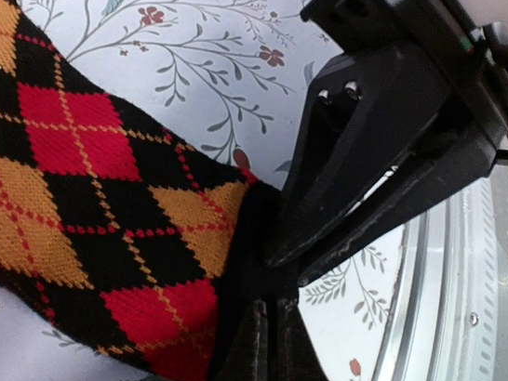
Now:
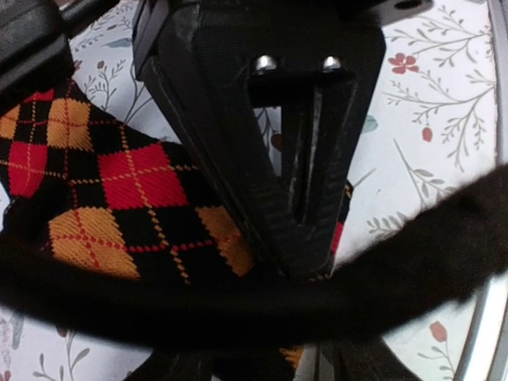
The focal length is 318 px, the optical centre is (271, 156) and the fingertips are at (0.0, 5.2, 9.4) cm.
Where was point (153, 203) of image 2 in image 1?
[100, 172]
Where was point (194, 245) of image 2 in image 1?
[154, 233]
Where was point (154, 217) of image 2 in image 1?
[100, 191]
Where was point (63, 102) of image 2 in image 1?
out of view
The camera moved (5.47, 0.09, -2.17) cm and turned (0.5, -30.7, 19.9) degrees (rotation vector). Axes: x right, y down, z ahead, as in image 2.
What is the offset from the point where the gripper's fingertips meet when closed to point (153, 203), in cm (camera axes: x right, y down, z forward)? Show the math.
In image 1: (100, 172)
Lens distortion: significant, but it mostly cancels in the depth
Without the rotation = (100, 172) rotated by (-0.5, 30.7, -19.9) degrees = (295, 196)
Shift in x = 295 - 153 = 142 px
Pixels from centre = 295 - 271 = 24 px
Depth = (focal length * move right - pixels from centre * move ahead) / shift = (318 * 5.47 - 24 * (-2.17)) / 142 = (1739.46 - (-52.08)) / 142 = 1791.54 / 142 = 12.6 cm
Right of the camera: about -4.9 cm
Down from the camera: about 1.9 cm
From the fingertips = (right, down, depth) - fingertips = (-4.9, 1.9, 12.6) - (0.0, 5.2, 9.4) = (-4.9, -3.3, 3.2) cm
Would the fingertips close on that exact spot? no
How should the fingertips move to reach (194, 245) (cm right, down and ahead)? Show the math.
In image 1: (154, 233)
Lens distortion: small
Without the rotation = (154, 233) rotated by (-0.5, 30.7, -19.9) degrees = (359, 239)
Shift in x = 359 - 194 = 165 px
Pixels from centre = 359 - 271 = 88 px
Depth = (focal length * move right - pixels from centre * move ahead) / shift = (318 * 5.47 - 88 * (-2.17)) / 165 = (1739.46 - (-190.96)) / 165 = 1930.42 / 165 = 11.7 cm
Right of the camera: about -3.0 cm
Down from the camera: about 3.4 cm
From the fingertips = (right, down, depth) - fingertips = (-3.0, 3.4, 11.7) - (0.0, 5.2, 9.4) = (-3.0, -1.8, 2.3) cm
Would the fingertips close on that exact spot? no
